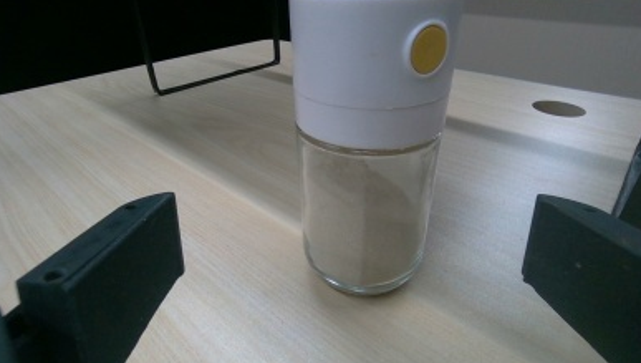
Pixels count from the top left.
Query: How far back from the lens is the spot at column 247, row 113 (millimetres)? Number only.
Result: 409
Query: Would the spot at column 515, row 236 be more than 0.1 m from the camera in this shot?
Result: yes
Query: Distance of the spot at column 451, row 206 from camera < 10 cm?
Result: no
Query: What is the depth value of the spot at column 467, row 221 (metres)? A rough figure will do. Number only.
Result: 0.24
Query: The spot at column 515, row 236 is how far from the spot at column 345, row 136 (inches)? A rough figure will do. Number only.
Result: 6
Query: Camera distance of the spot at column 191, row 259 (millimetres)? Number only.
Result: 215
